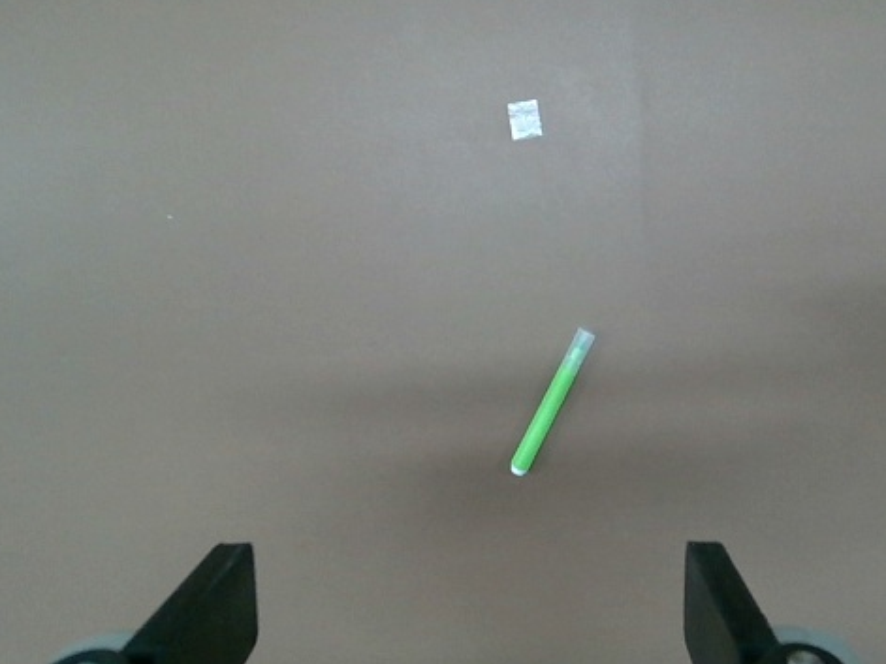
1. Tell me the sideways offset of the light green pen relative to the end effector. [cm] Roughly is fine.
right: 4 cm
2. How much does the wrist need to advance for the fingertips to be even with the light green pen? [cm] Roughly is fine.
42 cm
